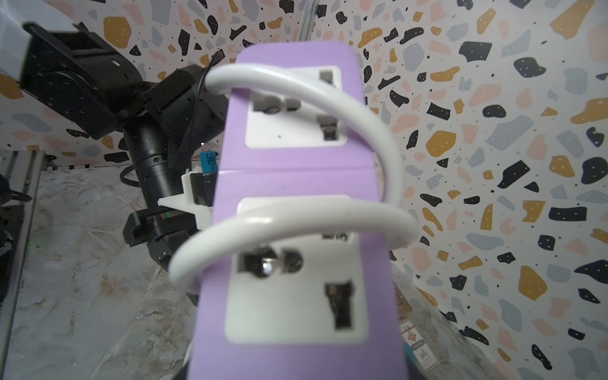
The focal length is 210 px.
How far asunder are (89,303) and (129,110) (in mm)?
325

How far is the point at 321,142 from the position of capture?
70 millimetres

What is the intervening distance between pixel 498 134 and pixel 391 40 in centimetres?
34.1

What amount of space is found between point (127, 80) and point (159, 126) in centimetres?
5.1

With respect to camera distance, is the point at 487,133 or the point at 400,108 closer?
the point at 487,133

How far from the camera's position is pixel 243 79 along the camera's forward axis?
0.246 feet

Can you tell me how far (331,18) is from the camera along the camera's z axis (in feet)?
2.30

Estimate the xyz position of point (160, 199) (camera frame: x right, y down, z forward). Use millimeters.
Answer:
(-140, 10, 213)

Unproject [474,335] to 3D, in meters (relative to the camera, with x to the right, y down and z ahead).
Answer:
(0.411, 0.321, 0.497)

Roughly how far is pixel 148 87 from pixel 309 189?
0.901 feet

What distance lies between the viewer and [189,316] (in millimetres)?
369

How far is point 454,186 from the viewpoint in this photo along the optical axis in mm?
503

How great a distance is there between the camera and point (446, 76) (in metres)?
0.49

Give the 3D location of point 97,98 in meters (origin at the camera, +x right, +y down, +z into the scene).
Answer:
(-0.185, -0.077, 0.195)

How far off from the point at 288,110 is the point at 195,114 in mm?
172

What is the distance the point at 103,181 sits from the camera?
54.2cm

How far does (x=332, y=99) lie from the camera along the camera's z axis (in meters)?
0.07

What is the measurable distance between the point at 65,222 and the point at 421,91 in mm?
843

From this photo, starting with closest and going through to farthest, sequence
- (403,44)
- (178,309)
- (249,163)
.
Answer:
(249,163)
(178,309)
(403,44)

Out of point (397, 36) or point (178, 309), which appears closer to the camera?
point (178, 309)

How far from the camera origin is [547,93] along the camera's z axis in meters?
0.38

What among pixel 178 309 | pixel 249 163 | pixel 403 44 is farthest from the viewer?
pixel 403 44

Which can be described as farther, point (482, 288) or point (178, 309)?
point (482, 288)
